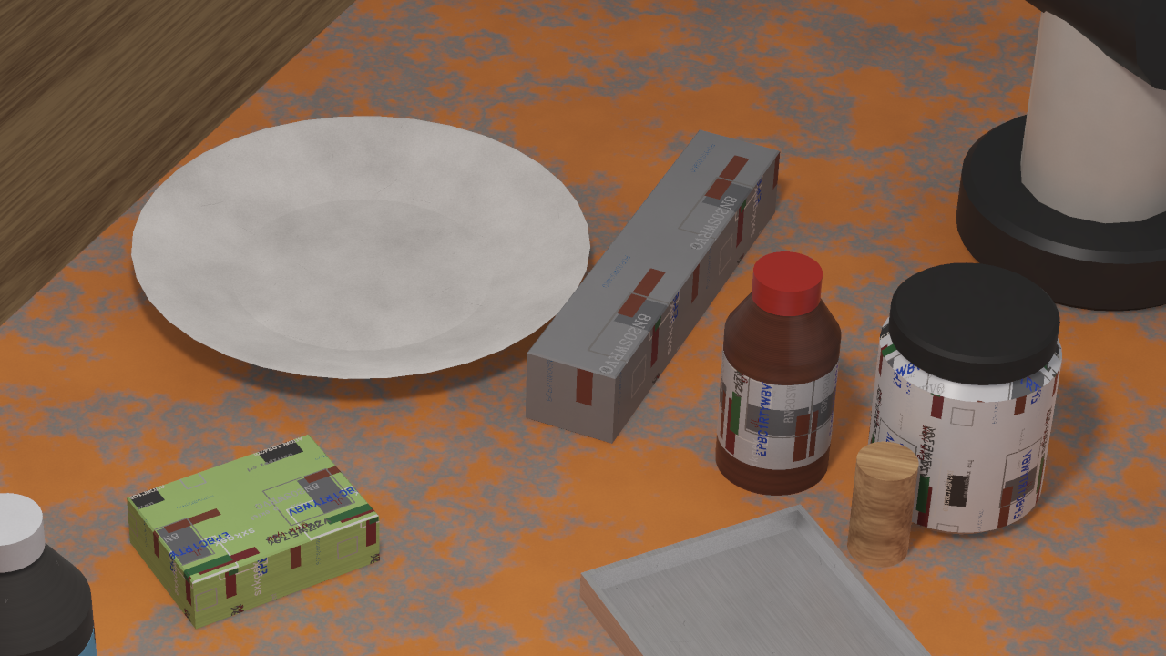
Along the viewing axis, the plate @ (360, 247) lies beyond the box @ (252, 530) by 21 cm.
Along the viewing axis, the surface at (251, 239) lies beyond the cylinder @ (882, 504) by 20 cm.
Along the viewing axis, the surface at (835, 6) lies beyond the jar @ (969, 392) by 41 cm.
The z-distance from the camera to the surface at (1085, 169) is 146 cm.
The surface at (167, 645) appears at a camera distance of 126 cm.
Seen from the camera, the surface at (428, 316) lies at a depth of 145 cm.
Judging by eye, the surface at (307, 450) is 133 cm from the camera.
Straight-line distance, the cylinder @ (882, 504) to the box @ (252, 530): 27 cm.
